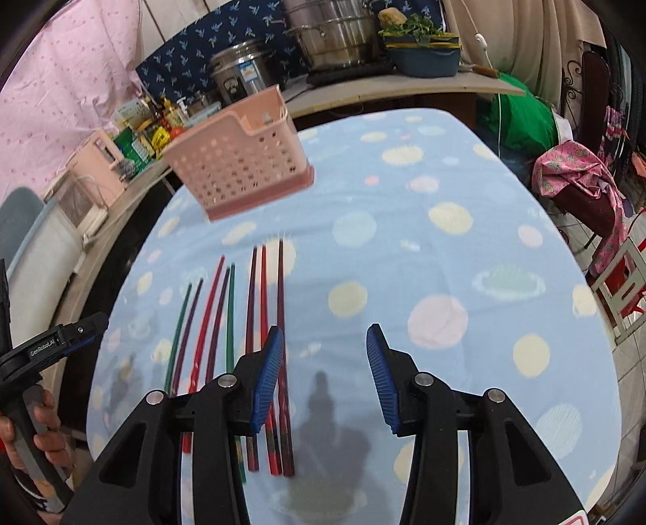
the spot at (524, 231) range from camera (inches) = 7.6
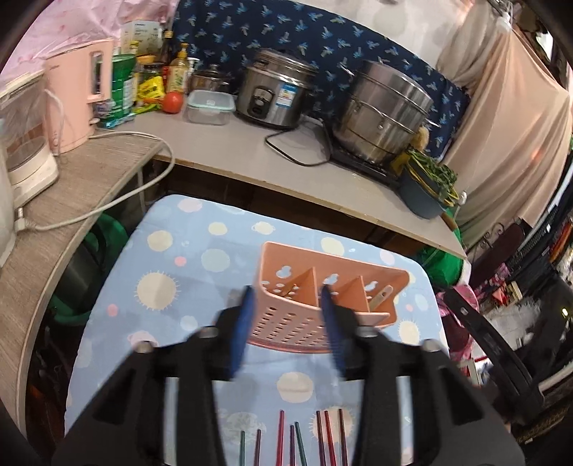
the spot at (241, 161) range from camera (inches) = 19.3
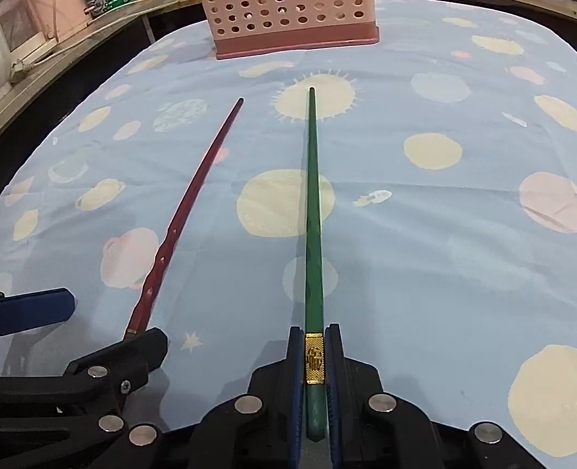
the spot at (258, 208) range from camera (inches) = 7.1
